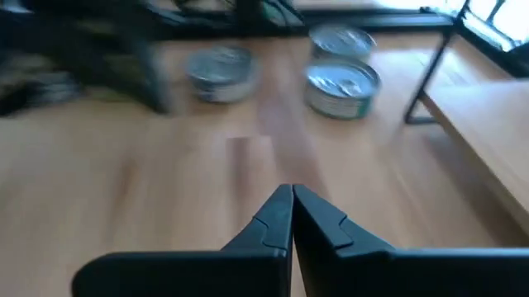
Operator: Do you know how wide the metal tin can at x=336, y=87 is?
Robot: 8 centimeters
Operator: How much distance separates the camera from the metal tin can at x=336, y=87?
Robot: 30 centimeters
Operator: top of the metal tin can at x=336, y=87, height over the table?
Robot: 3 centimeters
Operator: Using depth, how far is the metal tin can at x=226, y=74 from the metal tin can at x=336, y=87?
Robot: 13 centimeters
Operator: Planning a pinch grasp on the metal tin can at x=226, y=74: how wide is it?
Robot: 8 centimeters
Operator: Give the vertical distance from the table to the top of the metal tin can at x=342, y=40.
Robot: 3 centimeters
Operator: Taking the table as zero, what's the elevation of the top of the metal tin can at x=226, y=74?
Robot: 3 centimeters
